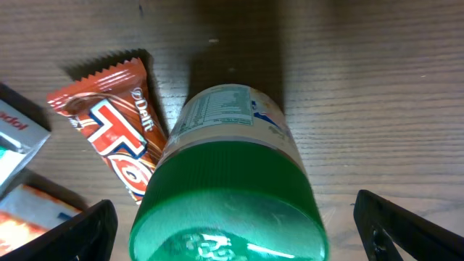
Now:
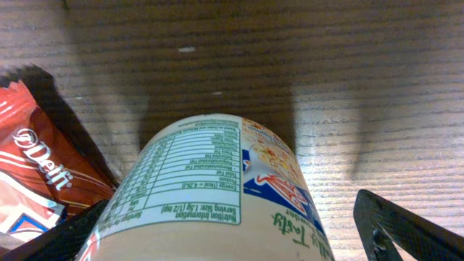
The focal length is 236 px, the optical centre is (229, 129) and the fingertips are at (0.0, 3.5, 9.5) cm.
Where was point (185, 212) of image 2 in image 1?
[226, 121]
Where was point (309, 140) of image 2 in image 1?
[291, 103]
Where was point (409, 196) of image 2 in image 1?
[364, 148]
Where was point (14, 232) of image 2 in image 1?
[114, 153]
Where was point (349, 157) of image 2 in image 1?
[319, 117]
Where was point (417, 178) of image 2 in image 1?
[368, 134]
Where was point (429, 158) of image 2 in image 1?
[375, 118]
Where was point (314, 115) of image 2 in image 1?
[294, 86]
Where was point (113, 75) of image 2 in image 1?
[171, 56]
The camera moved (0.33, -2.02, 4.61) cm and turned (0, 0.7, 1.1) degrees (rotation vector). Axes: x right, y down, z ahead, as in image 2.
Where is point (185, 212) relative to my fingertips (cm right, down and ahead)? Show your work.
Match in image 1: (226, 121)
Lens distortion: small
Without the rotation = (226, 121) rotated by (0, -0.7, -1.1) degrees = (223, 121)
Shift in y = 121 - 212 = -91 px
Pixels from centre = 121 - 129 = -8 px
Depth = (focal length * move down - pixels from centre * move ahead) / shift = (236 * (-2.02) - (-8) * 4.61) / (-91) = (-476.72 - (-36.88)) / (-91) = -439.84 / (-91) = 4.8 cm
Right of the camera = (x - centre x) * depth / focal length = (185 - 229) * 4.8 / 236 = -0.9 cm
Down from the camera = (y - centre y) * depth / focal length = (212 - 129) * 4.8 / 236 = 1.7 cm
From the fingertips = (right, down, depth) - fingertips = (-0.9, 1.7, 4.8) - (0.0, 3.5, 9.5) = (-0.9, -1.8, -4.7) cm
Between the fingers? no
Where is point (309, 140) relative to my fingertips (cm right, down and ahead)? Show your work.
Match in image 1: (291, 103)
Lens distortion: small
Without the rotation = (291, 103) rotated by (0, -0.7, -1.1) degrees = (287, 102)
Shift in y = 102 - 140 = -38 px
Pixels from centre = 102 - 129 = -27 px
Depth = (focal length * move down - pixels from centre * move ahead) / shift = (236 * (-2.02) - (-27) * 4.61) / (-38) = (-476.72 - (-124.47)) / (-38) = -352.25 / (-38) = 9.3 cm
Right of the camera = (x - centre x) * depth / focal length = (309 - 229) * 9.3 / 236 = 3.2 cm
Down from the camera = (y - centre y) * depth / focal length = (140 - 129) * 9.3 / 236 = 0.4 cm
From the fingertips = (right, down, depth) - fingertips = (3.2, 0.4, 9.3) - (0.0, 3.5, 9.5) = (3.2, -3.1, -0.2) cm
Between the fingers? no
